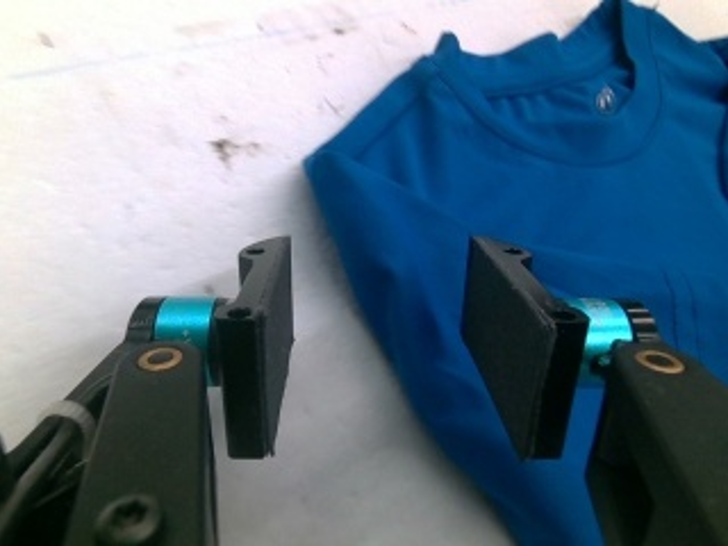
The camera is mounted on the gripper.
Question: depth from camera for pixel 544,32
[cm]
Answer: 21.6 centimetres

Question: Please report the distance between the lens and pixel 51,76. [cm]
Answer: 12.6 centimetres

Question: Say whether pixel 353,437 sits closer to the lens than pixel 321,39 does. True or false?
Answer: true

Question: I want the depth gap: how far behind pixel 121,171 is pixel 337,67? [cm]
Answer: 5.0 centimetres

